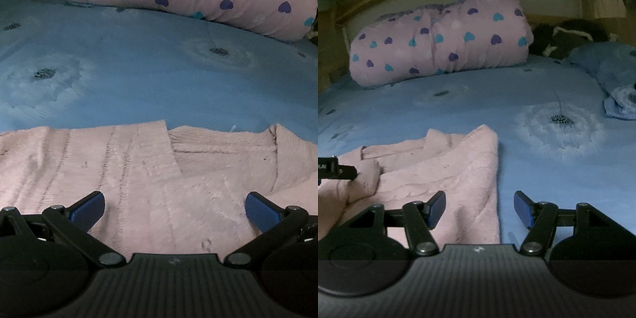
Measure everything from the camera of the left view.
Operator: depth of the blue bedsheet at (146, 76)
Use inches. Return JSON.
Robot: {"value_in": 12.7}
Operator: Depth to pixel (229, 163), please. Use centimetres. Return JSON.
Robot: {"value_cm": 22.3}
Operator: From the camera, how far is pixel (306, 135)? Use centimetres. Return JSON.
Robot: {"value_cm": 27.0}
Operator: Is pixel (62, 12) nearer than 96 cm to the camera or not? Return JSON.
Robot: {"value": true}
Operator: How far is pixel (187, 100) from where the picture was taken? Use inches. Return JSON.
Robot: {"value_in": 11.5}
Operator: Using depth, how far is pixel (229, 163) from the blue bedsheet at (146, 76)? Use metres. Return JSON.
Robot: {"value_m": 0.191}
